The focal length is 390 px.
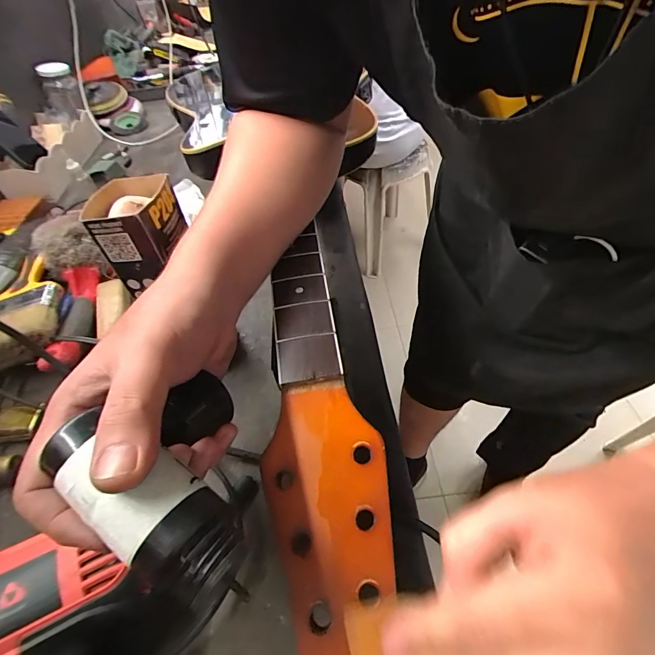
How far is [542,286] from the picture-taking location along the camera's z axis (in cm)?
42.3

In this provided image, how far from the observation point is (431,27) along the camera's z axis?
0.21 metres

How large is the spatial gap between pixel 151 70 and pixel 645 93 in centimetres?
127.1

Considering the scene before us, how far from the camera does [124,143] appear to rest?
79.3 cm

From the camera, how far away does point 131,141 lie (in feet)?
2.73

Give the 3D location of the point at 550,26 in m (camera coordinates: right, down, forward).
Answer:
(0.096, -0.130, 0.166)

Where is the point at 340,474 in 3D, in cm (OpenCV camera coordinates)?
(0.8, 8.8, 22.9)

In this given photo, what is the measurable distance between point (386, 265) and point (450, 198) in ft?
3.44

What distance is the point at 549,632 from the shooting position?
0.14 metres

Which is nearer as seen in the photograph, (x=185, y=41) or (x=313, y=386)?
(x=313, y=386)

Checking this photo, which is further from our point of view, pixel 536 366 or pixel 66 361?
pixel 536 366

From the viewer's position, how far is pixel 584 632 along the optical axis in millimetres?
137

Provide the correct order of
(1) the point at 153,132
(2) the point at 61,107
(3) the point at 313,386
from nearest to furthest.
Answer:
(3) the point at 313,386
(2) the point at 61,107
(1) the point at 153,132

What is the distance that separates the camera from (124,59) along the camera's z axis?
3.312ft

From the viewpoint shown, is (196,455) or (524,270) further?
(524,270)

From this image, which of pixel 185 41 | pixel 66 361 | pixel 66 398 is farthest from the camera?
pixel 185 41

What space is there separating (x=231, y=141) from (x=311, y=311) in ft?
0.63

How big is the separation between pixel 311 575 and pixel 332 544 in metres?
0.02

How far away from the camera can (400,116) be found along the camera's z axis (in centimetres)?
118.1

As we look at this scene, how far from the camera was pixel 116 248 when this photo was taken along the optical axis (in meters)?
0.29

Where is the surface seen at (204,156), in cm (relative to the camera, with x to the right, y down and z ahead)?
(-18.6, -25.9, 58.3)

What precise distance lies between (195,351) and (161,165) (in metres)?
0.69

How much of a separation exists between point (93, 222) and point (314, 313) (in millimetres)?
170
